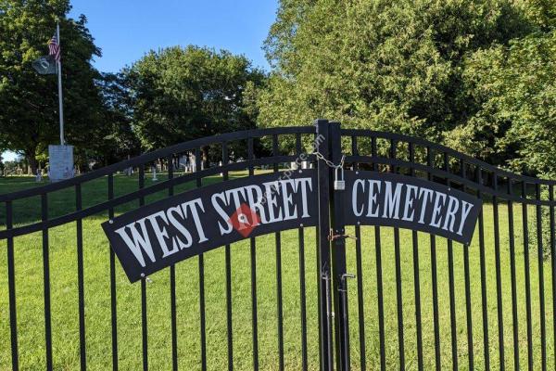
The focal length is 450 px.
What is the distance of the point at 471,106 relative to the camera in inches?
672

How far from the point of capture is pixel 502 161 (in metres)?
19.1

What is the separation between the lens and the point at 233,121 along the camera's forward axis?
44.6m

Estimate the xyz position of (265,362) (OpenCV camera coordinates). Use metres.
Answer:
(-0.10, 1.46, 3.74)

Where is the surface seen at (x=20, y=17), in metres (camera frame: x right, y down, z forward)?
(-17.24, -11.28, 30.27)

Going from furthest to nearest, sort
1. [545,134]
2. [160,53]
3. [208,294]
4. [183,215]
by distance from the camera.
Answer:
[160,53] > [545,134] > [208,294] > [183,215]

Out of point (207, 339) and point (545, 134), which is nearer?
point (207, 339)

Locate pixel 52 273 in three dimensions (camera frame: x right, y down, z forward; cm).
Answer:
(-319, 124, 639)

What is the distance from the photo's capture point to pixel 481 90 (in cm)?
1609

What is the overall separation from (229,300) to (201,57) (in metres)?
44.8

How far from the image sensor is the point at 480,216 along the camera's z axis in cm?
276

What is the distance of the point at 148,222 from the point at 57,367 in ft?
7.44

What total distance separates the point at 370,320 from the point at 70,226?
7381mm

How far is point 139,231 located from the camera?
6.91 ft

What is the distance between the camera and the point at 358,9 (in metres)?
18.1

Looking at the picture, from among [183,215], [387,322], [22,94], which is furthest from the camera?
[22,94]

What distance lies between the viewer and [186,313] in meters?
4.80

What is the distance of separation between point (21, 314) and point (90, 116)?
30006mm

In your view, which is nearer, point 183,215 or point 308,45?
point 183,215

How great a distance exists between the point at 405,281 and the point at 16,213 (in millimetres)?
9202

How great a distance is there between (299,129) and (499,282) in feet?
5.52

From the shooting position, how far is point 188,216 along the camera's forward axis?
7.14 ft

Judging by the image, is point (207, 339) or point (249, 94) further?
point (249, 94)
